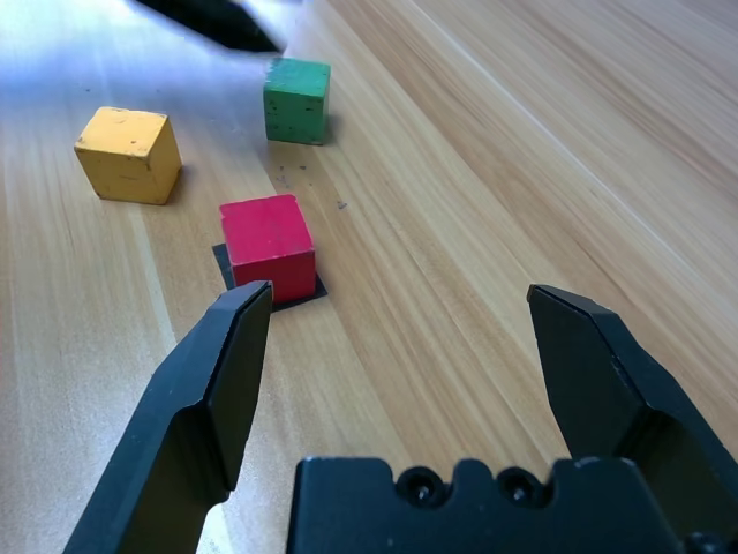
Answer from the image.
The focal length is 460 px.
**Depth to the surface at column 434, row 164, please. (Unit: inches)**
Looks like 12.5 in.

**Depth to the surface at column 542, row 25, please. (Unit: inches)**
Looks like 18.3 in.

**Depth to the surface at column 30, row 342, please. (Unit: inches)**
Looks like 8.2 in.

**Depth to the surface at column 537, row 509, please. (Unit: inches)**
Looks like 2.3 in.

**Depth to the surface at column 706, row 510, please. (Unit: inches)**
Looks like 2.9 in.

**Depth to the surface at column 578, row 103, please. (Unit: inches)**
Looks like 15.1 in.

